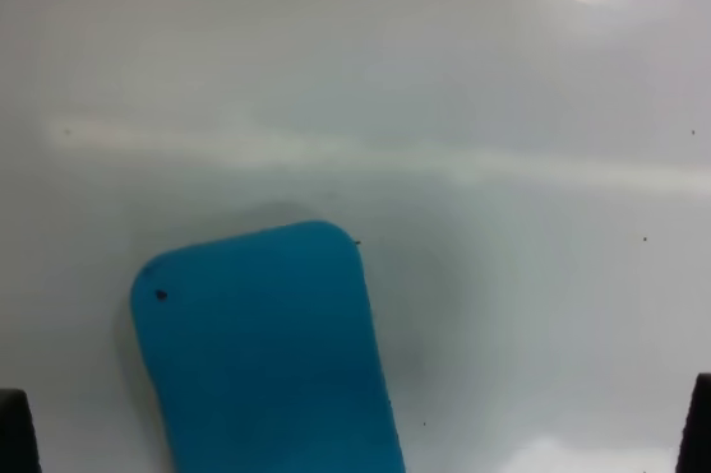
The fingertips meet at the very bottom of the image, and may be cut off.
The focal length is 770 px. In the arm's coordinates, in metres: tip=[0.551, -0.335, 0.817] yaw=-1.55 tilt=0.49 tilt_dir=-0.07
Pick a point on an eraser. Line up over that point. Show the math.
Eraser: pixel (277, 403)
Spot straight below the gripper: (348, 428)
Error right in the image ~ -0.016 m
Error up in the image ~ 0.005 m
Image right, in the arm's axes = (cos(yaw), sin(yaw)) = (cos(-1.55), sin(-1.55)) = (0.021, -1.000)
Image up, in the arm's axes = (-sin(yaw), cos(yaw)) = (1.000, 0.021)
Move = error right * image right + error up * image up = -0.016 * (0.021, -1.000) + 0.005 * (1.000, 0.021) = (0.005, 0.016) m
Target = tip + move = (0.551, -0.335) + (0.005, 0.016) = (0.556, -0.319) m
Distance to move = sqrt(0.005**2 + 0.016**2) = 0.017 m
Already lined up (within 0.02 m)? 0.017 < 0.02, so yes
